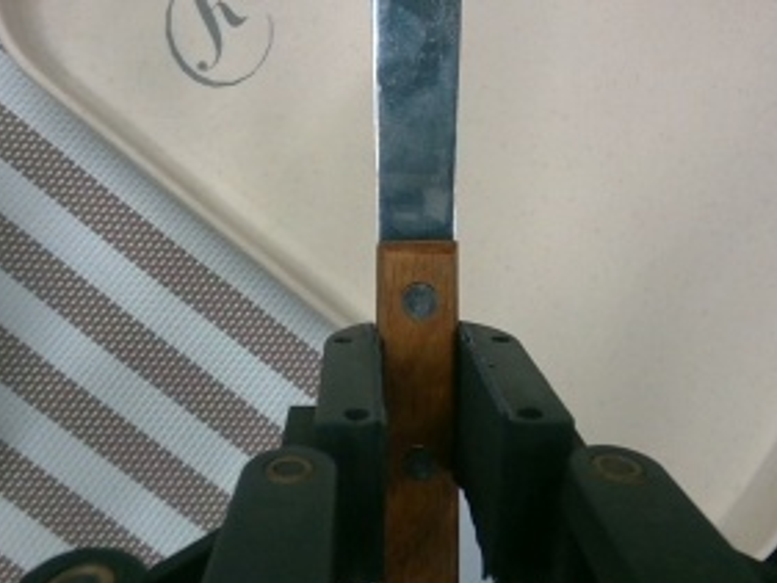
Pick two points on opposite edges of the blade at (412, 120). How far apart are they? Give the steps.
Real size: about 1.1 cm
Edges: (377, 120), (454, 120)
Size in the image = 454 - 377 = 77 px
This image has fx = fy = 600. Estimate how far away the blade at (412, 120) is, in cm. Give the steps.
Depth = focal length * real size / size in the image = 600 * 1.1 / 77 = 8.6 cm
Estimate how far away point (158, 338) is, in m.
0.163
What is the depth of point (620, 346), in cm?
17.9
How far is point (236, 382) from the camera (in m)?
0.166
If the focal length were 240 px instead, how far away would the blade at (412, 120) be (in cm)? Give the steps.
Depth = focal length * real size / size in the image = 240 * 1.1 / 77 = 3.4 cm
